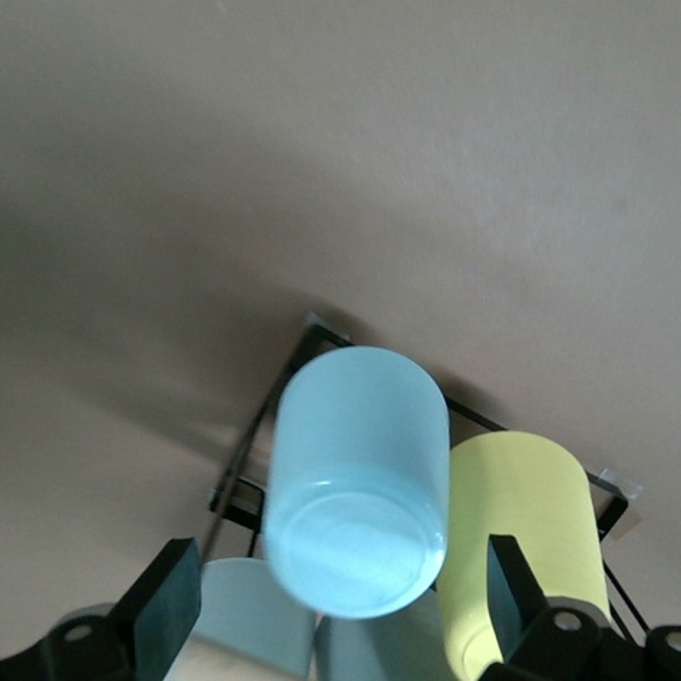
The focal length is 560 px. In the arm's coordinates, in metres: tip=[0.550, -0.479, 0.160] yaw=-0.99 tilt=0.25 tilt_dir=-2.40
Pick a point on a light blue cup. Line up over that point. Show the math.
Light blue cup: at (357, 488)
Spot straight below the gripper: (345, 535)
Gap right in the picture ≈ 0.005 m
Gap up in the picture ≈ 0.016 m
Picture right, in the arm's axes = (cos(yaw), sin(yaw)) = (cos(-0.99), sin(-0.99)) = (0.549, -0.836)
Picture up, in the arm's axes = (-sin(yaw), cos(yaw)) = (0.836, 0.549)
Move = gap right · picture right + gap up · picture up = 0.005 · (0.549, -0.836) + 0.016 · (0.836, 0.549) = (0.016, 0.005) m
Target = tip + move = (0.550, -0.479) + (0.016, 0.005) = (0.566, -0.474) m
Length of the move = √(0.016² + 0.005²) = 0.017 m
Lined up before the move (within 0.02 m)? 0.017 < 0.02, so yes
